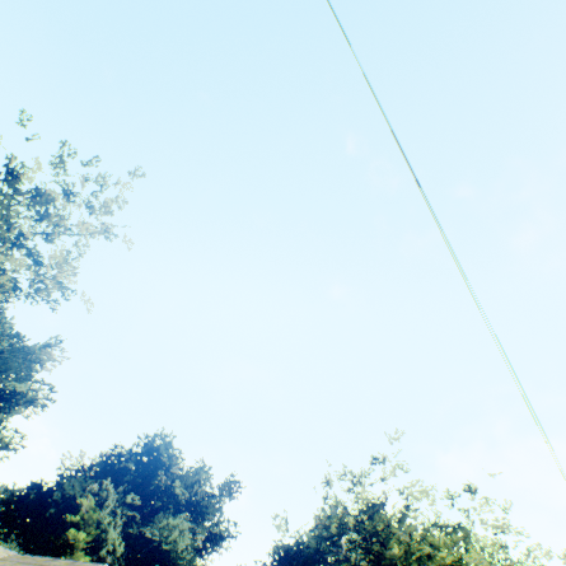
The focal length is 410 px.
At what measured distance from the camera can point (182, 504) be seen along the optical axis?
190 ft

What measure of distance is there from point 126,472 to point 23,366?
75.9ft

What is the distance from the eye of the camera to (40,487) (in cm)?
4908

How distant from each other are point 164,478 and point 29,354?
90.4 feet

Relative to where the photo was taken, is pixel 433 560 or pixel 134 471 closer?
pixel 433 560

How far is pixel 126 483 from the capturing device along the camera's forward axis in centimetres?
5052

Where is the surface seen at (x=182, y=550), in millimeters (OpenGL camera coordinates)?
(-12336, -32522, -45606)

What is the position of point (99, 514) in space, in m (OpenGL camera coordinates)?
(-22.99, -29.05, -46.10)

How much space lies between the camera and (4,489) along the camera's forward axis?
4985cm

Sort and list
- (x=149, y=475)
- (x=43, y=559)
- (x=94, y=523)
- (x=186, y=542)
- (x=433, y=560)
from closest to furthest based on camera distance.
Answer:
(x=43, y=559), (x=433, y=560), (x=94, y=523), (x=186, y=542), (x=149, y=475)

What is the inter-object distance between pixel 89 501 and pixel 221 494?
69.5ft

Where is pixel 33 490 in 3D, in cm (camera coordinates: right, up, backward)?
(-3337, -2780, -4847)

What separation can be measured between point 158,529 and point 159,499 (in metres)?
10.9

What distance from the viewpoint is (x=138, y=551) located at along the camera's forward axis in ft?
171

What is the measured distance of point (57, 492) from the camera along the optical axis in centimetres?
4438

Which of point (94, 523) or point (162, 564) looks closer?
point (94, 523)

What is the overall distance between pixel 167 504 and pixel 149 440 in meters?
9.62

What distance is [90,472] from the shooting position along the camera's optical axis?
5972 centimetres

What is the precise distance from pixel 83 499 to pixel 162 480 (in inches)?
632

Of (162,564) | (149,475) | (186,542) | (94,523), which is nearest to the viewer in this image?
(94,523)

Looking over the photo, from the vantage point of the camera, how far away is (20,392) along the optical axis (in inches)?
1675

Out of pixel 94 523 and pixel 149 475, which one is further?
pixel 149 475

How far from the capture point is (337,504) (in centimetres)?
4193
